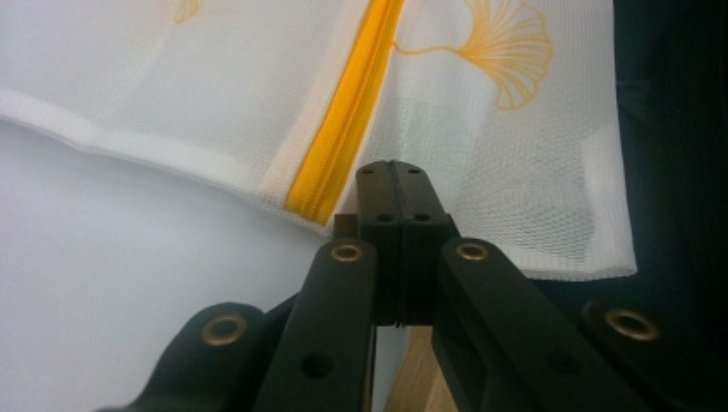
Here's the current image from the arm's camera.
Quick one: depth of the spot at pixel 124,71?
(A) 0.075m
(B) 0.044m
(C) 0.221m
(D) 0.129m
(D)
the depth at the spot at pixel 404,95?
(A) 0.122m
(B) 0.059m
(A)
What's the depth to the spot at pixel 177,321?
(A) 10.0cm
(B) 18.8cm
(A)
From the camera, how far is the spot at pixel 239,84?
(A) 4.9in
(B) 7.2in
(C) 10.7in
(A)
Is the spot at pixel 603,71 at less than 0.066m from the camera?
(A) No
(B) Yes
(A)
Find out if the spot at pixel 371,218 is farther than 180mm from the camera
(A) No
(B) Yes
(A)
